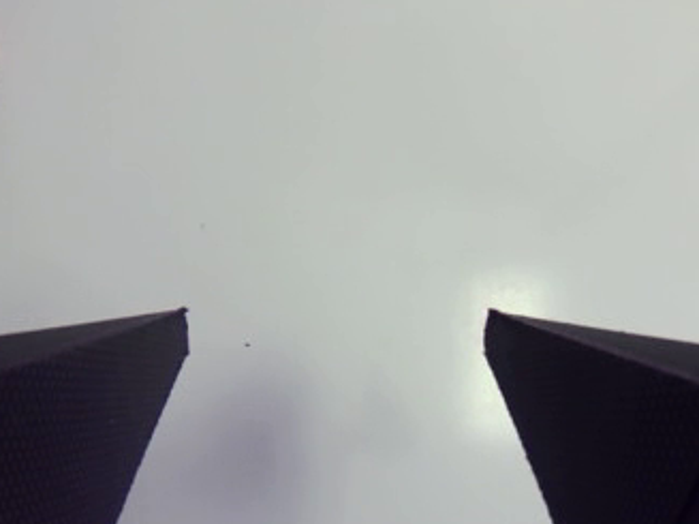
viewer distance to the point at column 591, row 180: 10 inches.
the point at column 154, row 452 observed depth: 7 inches.
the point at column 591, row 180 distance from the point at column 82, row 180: 11 inches.
